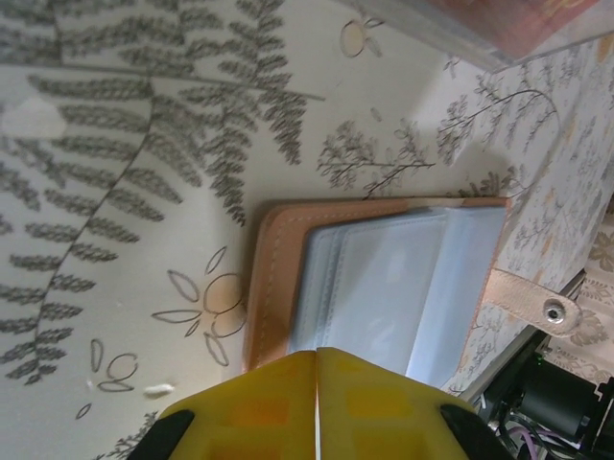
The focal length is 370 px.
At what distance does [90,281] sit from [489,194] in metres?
0.177

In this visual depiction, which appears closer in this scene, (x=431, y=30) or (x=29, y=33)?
(x=29, y=33)

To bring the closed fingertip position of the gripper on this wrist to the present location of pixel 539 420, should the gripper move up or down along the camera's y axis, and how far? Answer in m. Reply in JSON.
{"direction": "down", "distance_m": 0.151}

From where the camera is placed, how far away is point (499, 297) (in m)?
0.210

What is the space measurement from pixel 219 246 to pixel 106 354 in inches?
1.15

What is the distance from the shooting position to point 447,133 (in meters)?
0.135

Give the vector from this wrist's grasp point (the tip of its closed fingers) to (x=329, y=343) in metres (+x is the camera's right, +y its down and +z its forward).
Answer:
(0.004, -0.003, 0.011)

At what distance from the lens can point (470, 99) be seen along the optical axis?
0.456 ft

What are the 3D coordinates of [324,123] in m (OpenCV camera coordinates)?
(0.003, -0.026, 0.090)

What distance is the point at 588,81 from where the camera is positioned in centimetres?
24.9

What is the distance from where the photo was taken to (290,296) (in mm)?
91

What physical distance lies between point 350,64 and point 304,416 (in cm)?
7.7

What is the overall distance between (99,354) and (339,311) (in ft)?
0.191

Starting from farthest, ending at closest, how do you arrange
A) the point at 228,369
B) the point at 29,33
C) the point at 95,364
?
the point at 228,369 → the point at 95,364 → the point at 29,33

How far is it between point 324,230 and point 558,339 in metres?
0.737

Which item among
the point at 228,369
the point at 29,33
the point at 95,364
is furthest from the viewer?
the point at 228,369

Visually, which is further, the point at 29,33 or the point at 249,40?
the point at 249,40

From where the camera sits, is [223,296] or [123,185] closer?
[123,185]

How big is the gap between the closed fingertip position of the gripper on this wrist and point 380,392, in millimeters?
26

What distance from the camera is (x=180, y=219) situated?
7.2cm

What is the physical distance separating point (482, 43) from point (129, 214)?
0.114m

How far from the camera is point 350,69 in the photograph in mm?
91

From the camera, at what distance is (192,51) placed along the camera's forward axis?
0.063m

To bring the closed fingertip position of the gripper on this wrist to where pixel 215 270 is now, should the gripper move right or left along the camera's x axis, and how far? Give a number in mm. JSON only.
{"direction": "left", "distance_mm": 22}

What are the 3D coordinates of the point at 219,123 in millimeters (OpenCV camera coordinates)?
(-17, -21, 71)

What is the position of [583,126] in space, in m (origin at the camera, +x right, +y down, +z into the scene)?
(0.207, -0.079, 0.279)

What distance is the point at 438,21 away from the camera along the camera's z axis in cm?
9.9
